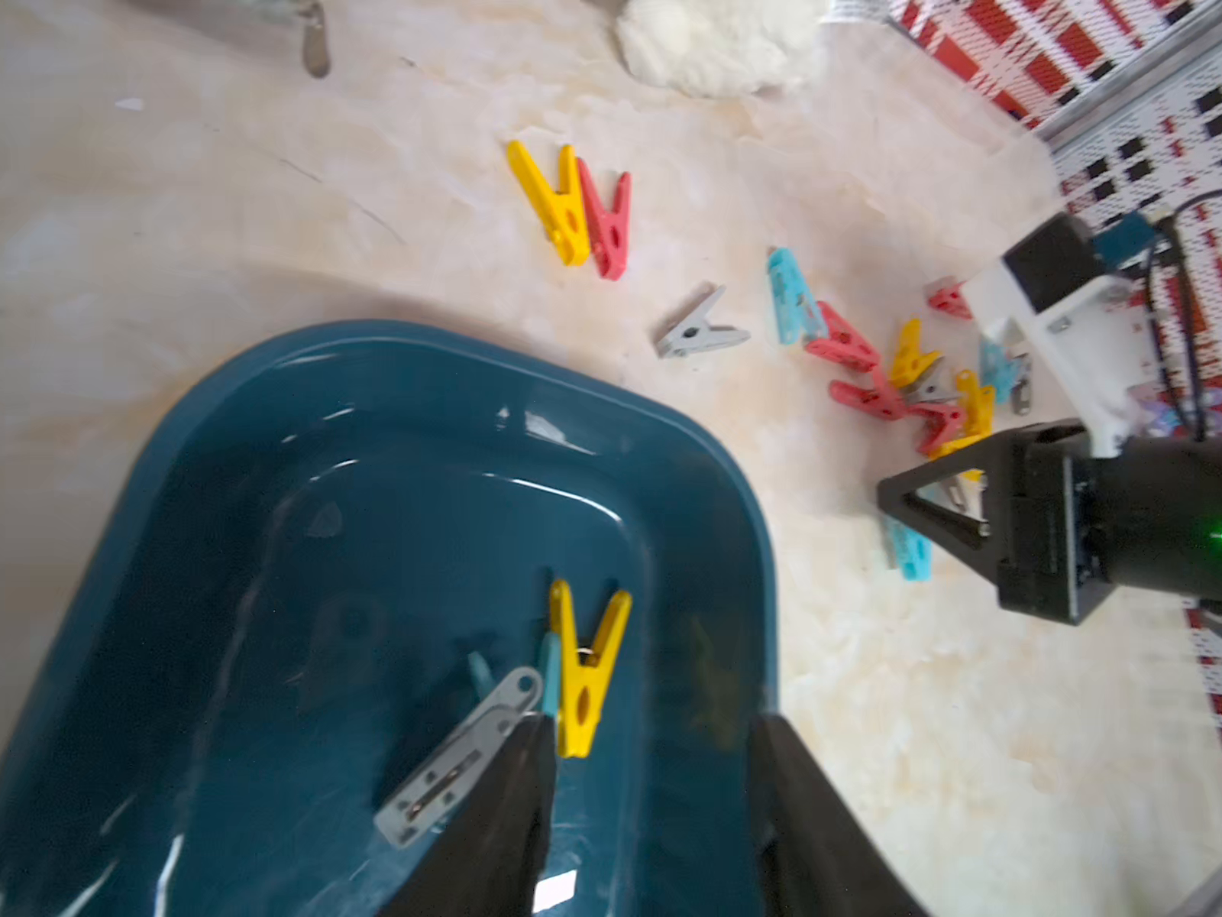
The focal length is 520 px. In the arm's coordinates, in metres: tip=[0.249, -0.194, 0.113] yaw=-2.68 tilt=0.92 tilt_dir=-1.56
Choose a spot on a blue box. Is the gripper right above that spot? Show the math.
Blue box: at (265, 555)
Where the gripper would land: (515, 699)
Offset right in the image ≈ -0.075 m
Offset up in the image ≈ 0.040 m
Image right, in the arm's axes = (cos(yaw), sin(yaw)) = (cos(-2.68), sin(-2.68)) = (-0.895, -0.445)
Image up, in the arm's axes = (-sin(yaw), cos(yaw)) = (0.445, -0.895)
Move = offset right · image right + offset up · image up = -0.075 · (-0.895, -0.445) + 0.040 · (0.445, -0.895) = (0.085, -0.002) m
Goal = tip + move = (0.249, -0.194) + (0.085, -0.002) = (0.334, -0.196) m
Length of the move = √(0.085² + (-0.002)²) = 0.085 m
Lined up (within 0.02 m)? 0.085 ≥ 0.02, so no
